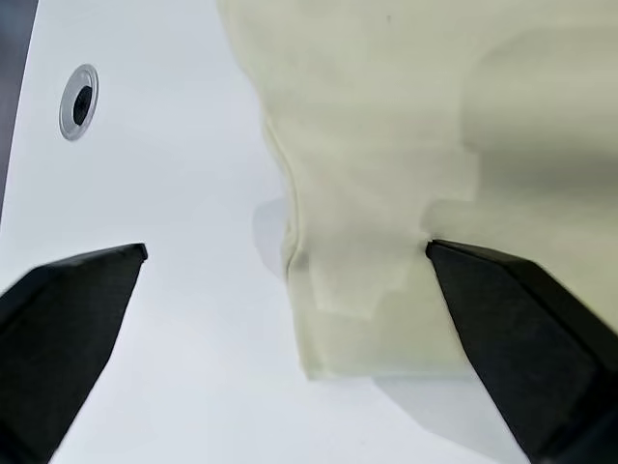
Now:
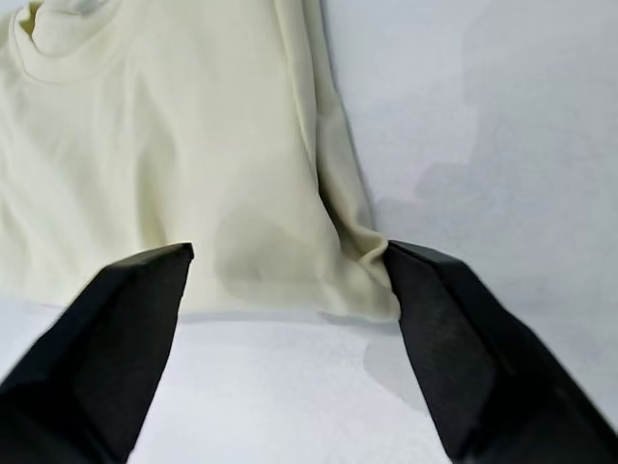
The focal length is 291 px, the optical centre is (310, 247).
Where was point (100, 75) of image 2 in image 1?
out of view
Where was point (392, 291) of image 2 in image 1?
moved
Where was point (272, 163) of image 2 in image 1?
out of view
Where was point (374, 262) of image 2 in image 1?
moved
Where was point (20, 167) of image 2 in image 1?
out of view
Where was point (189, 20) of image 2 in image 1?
out of view
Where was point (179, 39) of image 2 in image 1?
out of view
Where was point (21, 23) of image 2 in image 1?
out of view
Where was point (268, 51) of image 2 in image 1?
out of view
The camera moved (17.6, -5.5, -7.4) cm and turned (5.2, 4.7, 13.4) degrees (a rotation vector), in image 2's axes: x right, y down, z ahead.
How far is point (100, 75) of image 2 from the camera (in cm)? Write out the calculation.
Same point in image 1: out of view, so can't triangulate
Depth by eye ~ 15.9 cm
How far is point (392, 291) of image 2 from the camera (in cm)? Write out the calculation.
Same point in image 1: it moved, so can't triangulate
Depth by eye ~ 8.5 cm
